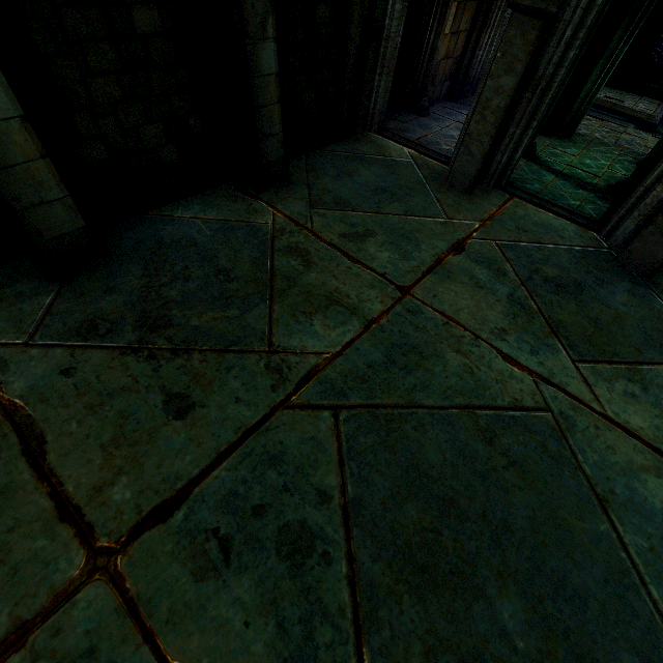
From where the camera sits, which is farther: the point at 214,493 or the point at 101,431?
the point at 101,431

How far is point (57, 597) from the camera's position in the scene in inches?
87.0

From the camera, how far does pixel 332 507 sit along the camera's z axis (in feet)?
8.98

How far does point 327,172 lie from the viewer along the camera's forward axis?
637 cm

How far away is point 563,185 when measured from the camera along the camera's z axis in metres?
7.64

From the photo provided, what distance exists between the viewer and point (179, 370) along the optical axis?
3.37 meters

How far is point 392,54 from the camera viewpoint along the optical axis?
22.1ft

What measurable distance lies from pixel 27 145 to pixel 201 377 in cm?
280

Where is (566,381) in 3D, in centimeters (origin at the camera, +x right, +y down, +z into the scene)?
(272, 58, 384)

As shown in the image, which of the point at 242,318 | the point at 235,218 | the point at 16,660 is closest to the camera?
the point at 16,660

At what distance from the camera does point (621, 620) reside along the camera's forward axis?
248 cm

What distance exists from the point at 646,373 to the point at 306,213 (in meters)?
5.10

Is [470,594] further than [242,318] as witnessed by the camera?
No

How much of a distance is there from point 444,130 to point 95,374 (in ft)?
32.4

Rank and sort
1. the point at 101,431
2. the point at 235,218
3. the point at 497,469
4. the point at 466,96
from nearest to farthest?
the point at 101,431
the point at 497,469
the point at 235,218
the point at 466,96

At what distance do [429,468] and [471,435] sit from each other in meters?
0.60

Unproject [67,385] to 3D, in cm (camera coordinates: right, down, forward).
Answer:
(-249, 51, 313)

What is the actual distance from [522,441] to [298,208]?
178 inches

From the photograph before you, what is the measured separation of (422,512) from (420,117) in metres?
10.2

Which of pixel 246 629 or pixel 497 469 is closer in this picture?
pixel 246 629

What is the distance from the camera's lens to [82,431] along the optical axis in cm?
289

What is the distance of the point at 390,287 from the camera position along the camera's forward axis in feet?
14.8

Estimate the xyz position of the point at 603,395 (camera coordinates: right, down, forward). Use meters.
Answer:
(3.10, 0.73, 3.78)
